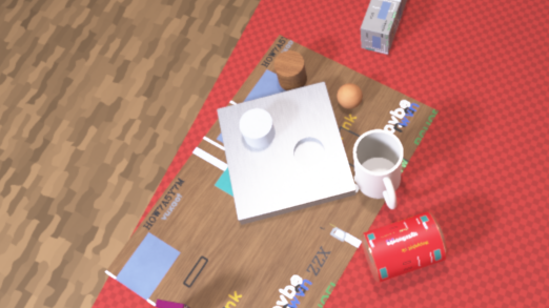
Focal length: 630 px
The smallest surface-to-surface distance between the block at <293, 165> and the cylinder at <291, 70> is 0.4 inches.
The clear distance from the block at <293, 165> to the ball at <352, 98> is 0.5 inches.
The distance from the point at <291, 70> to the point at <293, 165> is 6.3 inches.
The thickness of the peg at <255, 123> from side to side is 2.0 inches.
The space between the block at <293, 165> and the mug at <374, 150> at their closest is 0.2 inches.
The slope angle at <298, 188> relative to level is 0°.
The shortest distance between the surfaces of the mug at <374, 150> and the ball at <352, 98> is 3.4 inches.
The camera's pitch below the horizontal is 65°.
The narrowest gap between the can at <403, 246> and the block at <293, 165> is 2.9 inches.
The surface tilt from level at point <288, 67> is 0°.
